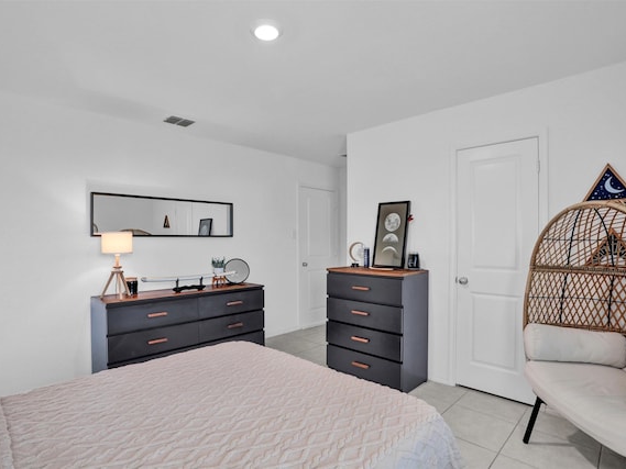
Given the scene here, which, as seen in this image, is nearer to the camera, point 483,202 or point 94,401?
point 94,401

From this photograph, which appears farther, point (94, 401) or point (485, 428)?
point (485, 428)

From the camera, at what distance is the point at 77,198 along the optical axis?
3020 millimetres

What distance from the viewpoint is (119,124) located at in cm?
327

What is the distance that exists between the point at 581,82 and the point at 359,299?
7.51ft

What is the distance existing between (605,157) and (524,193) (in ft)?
1.71

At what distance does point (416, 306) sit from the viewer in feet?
10.2

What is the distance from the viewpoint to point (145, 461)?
102 cm

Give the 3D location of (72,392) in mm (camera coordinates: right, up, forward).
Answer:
(-1027, -675, 1489)

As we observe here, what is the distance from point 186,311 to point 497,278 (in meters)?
2.66

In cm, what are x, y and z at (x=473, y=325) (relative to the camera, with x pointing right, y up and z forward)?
(135, -77, 304)

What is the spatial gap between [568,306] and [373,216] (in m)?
1.77

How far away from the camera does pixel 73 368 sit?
2.96 meters

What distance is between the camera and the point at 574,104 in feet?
8.46

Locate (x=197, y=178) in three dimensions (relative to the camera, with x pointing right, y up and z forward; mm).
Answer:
(-1273, 617, 3885)

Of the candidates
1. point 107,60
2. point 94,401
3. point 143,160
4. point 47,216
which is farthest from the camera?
point 143,160

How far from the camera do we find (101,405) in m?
1.37

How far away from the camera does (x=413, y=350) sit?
3052 mm

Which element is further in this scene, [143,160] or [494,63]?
[143,160]

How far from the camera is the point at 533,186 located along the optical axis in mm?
2749

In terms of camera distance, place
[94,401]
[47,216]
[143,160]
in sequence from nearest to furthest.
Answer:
[94,401], [47,216], [143,160]

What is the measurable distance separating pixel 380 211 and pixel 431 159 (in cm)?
68

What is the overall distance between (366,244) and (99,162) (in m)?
2.65
